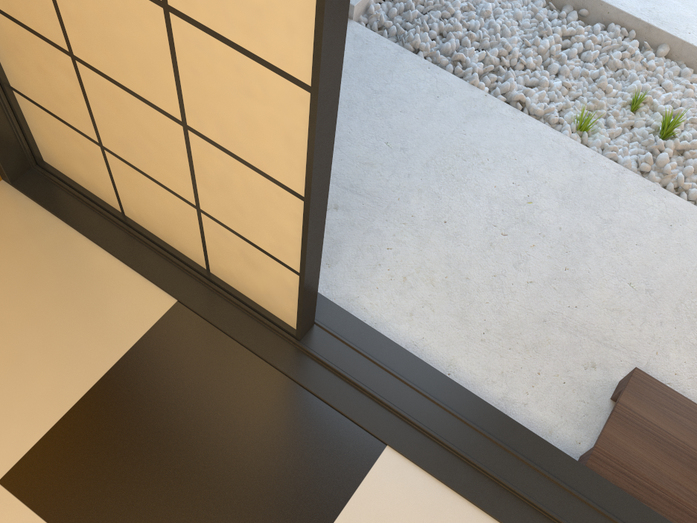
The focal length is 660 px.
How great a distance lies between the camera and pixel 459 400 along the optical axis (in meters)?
1.63

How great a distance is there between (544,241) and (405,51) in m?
0.94

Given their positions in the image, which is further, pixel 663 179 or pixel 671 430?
pixel 663 179

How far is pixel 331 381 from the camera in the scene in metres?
1.63

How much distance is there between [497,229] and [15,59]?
1.42 meters

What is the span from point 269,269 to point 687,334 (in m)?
1.30

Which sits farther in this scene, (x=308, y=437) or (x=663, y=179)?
(x=663, y=179)

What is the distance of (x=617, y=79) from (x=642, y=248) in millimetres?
840

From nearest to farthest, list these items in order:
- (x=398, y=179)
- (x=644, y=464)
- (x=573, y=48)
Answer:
(x=644, y=464)
(x=398, y=179)
(x=573, y=48)

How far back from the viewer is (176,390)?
1.58 metres

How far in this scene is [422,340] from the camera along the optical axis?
1.88 m

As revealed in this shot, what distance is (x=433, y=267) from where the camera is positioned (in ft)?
6.64

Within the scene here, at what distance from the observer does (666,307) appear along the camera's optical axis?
2027 mm

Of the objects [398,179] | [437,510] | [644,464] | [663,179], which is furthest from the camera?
[663,179]

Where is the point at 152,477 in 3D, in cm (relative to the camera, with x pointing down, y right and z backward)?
(49, -45, -146)

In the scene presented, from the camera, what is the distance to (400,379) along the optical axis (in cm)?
164

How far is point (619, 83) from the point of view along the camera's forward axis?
2.58 meters

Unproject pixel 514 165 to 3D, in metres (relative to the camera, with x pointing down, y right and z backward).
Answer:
(-0.32, 0.57, -2.29)

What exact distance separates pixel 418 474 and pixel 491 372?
1.45ft

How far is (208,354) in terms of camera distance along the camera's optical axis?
1.64 metres

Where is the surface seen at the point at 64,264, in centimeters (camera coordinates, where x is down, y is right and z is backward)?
(1, -75, -175)

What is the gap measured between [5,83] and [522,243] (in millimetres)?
1513

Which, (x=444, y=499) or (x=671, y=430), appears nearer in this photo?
(x=444, y=499)
